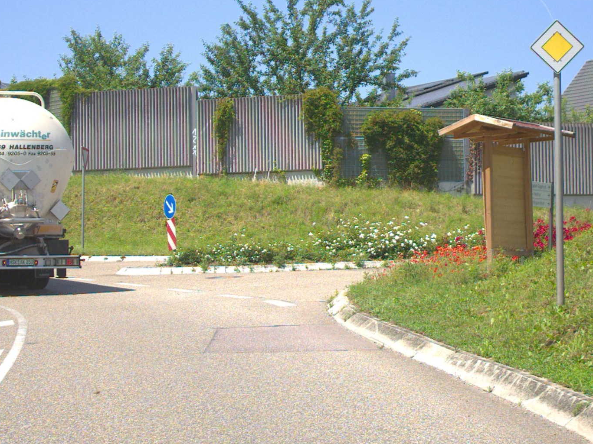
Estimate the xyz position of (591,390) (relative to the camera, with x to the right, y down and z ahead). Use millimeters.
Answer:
(2127, 1210, 10697)

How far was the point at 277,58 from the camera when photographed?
182 ft

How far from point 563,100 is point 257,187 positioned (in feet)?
60.7

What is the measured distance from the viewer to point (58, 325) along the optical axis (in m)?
19.6

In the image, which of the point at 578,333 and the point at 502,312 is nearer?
the point at 578,333

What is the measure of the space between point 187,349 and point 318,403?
4.79 metres

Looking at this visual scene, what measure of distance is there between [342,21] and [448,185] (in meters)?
9.71

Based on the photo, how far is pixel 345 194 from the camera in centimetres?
5095

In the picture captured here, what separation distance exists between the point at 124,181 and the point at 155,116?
2.95 m

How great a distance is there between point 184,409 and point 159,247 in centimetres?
3263

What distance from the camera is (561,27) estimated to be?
15560 millimetres

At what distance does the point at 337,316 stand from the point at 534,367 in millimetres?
7910

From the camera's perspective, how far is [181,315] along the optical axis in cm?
2094

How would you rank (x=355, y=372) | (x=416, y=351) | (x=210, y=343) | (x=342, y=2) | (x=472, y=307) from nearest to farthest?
(x=355, y=372)
(x=416, y=351)
(x=210, y=343)
(x=472, y=307)
(x=342, y=2)

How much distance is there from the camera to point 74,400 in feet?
39.5

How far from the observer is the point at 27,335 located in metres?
18.1

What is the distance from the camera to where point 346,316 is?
1983 cm

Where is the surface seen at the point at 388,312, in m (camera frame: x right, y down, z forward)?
(1.13, 1.11, 18.14)

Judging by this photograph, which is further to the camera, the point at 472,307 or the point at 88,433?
the point at 472,307

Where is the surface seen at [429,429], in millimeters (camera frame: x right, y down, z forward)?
(900, 1403, 10067)

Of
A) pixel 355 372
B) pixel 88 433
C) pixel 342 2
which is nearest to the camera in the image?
pixel 88 433

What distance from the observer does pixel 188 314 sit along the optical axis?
828 inches
